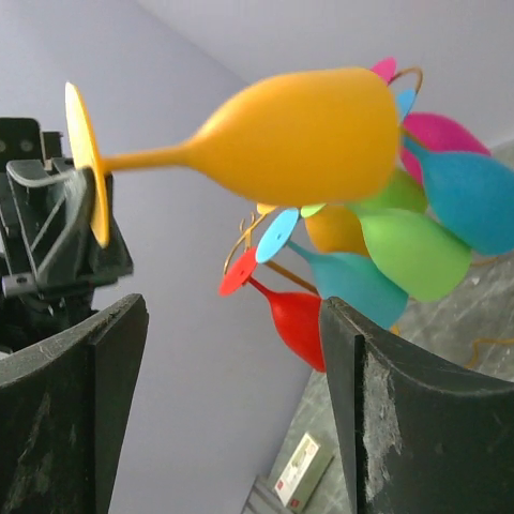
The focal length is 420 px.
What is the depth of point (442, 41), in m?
0.648
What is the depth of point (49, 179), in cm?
24.3
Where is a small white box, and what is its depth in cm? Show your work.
Pixel: (297, 484)
Edge pixels: (287, 464), (317, 482)
Span in the image = √((317 - 287)² + (482 - 464)²) = 35 px
Physical span ≈ 5.6 cm
Distance from the camera = focal length · physical span / span in the image = 420 · 5.6 / 35 = 67.2 cm
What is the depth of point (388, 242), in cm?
42.9
